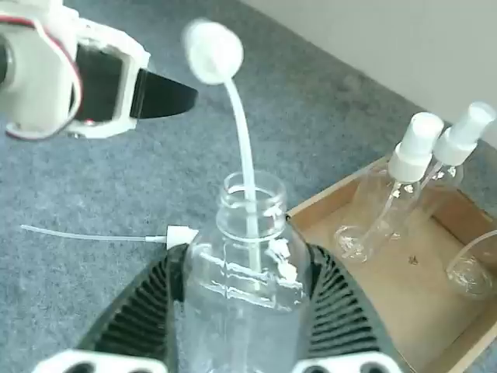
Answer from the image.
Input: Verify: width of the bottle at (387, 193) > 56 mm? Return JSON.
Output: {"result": false}
